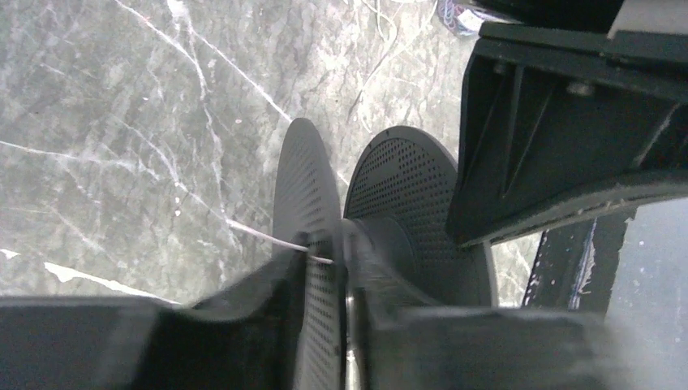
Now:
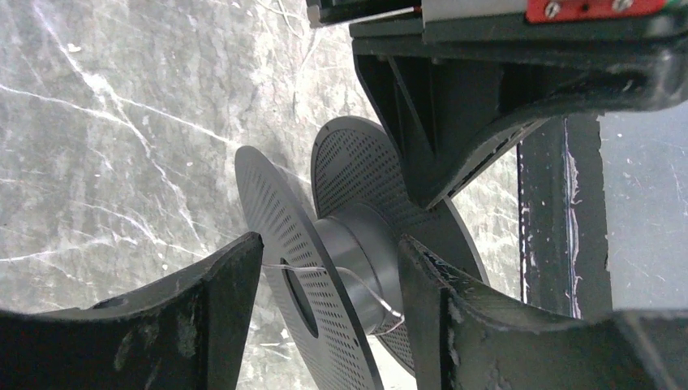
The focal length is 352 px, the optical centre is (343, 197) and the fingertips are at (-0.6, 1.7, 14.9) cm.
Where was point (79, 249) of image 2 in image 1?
[100, 164]
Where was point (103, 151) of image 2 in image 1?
[160, 77]
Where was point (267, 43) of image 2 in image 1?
[352, 35]
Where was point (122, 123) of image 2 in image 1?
[188, 57]
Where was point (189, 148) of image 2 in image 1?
[243, 106]
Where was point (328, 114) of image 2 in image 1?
[385, 123]
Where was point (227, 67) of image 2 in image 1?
[307, 43]
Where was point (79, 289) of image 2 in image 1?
[85, 204]
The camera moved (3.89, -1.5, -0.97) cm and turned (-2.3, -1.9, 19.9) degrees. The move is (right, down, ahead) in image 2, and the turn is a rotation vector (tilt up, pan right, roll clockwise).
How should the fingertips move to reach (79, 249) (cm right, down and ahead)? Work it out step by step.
Match in image 1: (100, 164)
Lens distortion: small
Without the rotation = (100, 164) rotated by (2.3, 1.9, -19.9) degrees = (118, 232)
Shift in x = 118 - 79 = 39 px
Pixels from centre = 118 - 343 = -225 px
Depth = (focal length * move right - pixels from centre * move ahead) / shift = (352 * 3.89 - (-225) * (-0.97)) / 39 = (1369.28 - 218.25) / 39 = 1151.03 / 39 = 29.5 cm
Right of the camera ~ -22.5 cm
Down from the camera ~ 4.4 cm
From the fingertips = (right, down, depth) - fingertips = (-22.5, 4.4, 29.5) - (-0.6, 1.7, 14.9) = (-21.9, 2.7, 14.6) cm
If I closed now, would that point be between the fingertips? no
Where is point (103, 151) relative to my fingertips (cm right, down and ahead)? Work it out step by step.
Match in image 1: (160, 77)
Lens distortion: small
Without the rotation = (160, 77) rotated by (2.3, 1.9, -19.9) degrees = (141, 131)
Shift in x = 141 - 103 = 38 px
Pixels from centre = 141 - 343 = -202 px
Depth = (focal length * move right - pixels from centre * move ahead) / shift = (352 * 3.89 - (-202) * (-0.97)) / 38 = (1369.28 - 195.94) / 38 = 1173.34 / 38 = 30.9 cm
Right of the camera ~ -21.4 cm
Down from the camera ~ -4.0 cm
From the fingertips = (right, down, depth) - fingertips = (-21.4, -4.0, 30.9) - (-0.6, 1.7, 14.9) = (-20.8, -5.7, 16.0) cm
If I closed now, would that point be between the fingertips? no
